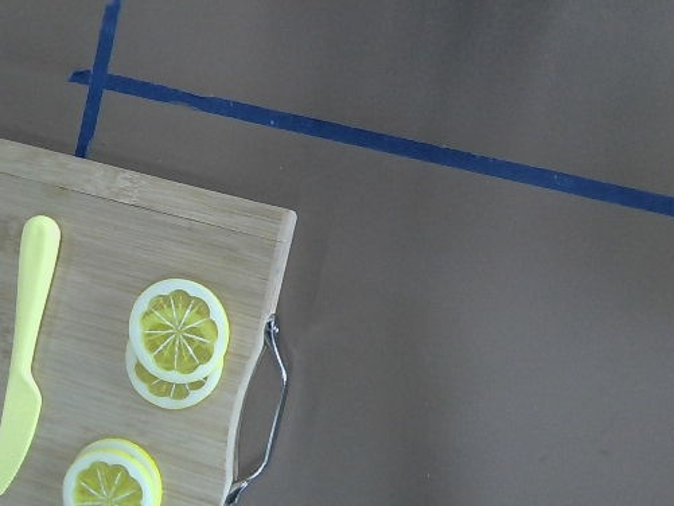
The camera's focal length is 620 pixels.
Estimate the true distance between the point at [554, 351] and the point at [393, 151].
0.143 metres
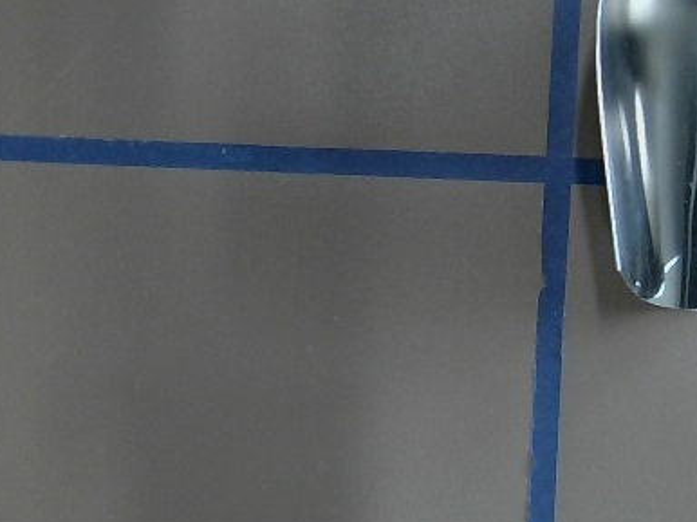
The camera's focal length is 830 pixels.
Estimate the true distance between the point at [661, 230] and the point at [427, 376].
0.100 metres
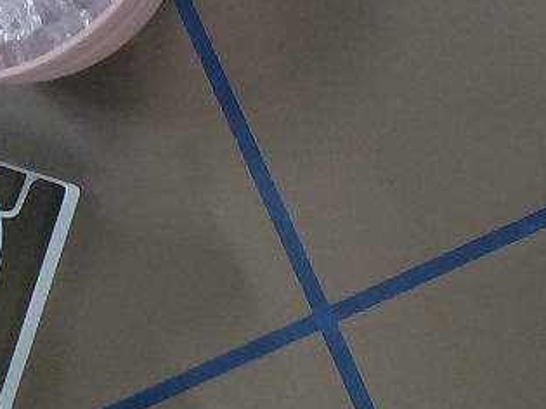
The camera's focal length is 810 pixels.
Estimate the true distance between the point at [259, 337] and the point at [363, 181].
0.102 metres
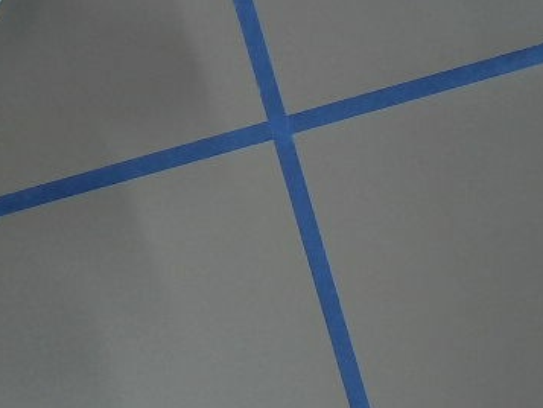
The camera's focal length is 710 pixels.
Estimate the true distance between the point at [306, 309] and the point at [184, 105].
0.122 metres
